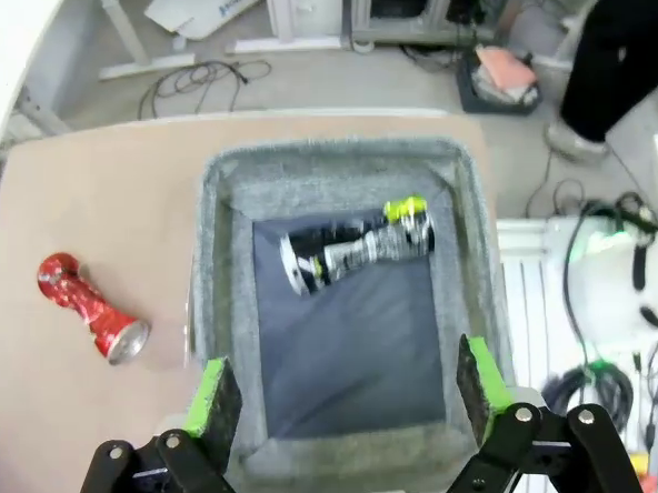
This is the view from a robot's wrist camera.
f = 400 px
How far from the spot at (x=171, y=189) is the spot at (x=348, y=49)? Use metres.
1.319m
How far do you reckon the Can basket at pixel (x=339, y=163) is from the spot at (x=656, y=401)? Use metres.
0.602m
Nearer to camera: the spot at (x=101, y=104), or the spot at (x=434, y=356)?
the spot at (x=434, y=356)
